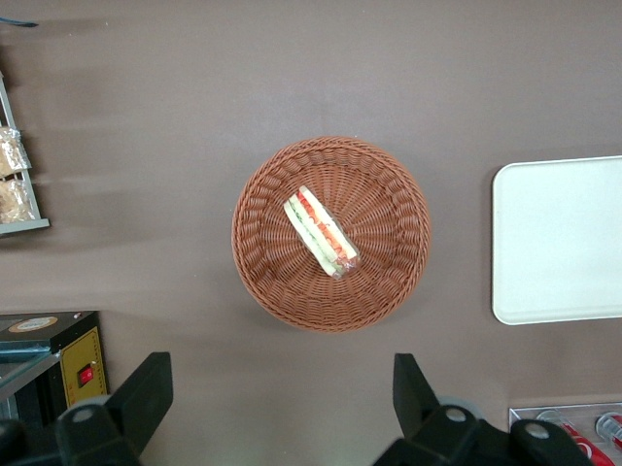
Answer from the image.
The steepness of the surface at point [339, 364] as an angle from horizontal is 0°.
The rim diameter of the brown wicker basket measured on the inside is 0.275 m.
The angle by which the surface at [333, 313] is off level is 53°.
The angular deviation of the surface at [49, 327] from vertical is 1°.
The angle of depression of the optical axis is 82°.
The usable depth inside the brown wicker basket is 0.045 m.
